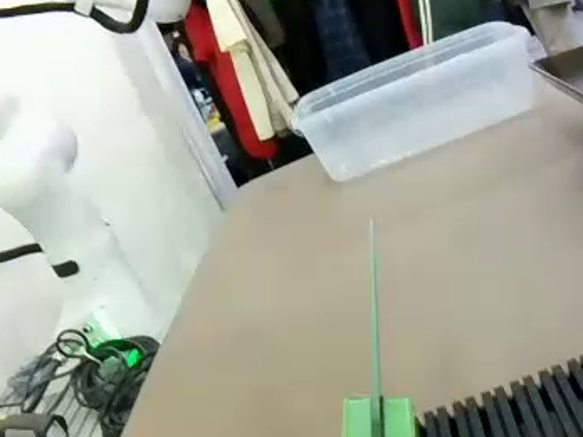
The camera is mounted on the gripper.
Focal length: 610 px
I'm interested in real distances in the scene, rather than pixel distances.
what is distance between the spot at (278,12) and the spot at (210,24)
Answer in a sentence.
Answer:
The 3D distance between the spot at (278,12) and the spot at (210,24) comes to 0.26m.
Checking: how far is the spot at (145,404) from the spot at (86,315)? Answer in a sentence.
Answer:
A straight line from the spot at (145,404) to the spot at (86,315) would be 0.48m long.
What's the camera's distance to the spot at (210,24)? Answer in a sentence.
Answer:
The distance between the lens and the spot at (210,24) is 2.05m.
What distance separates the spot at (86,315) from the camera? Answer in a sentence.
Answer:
From where the picture was taken, the spot at (86,315) is about 0.93m away.
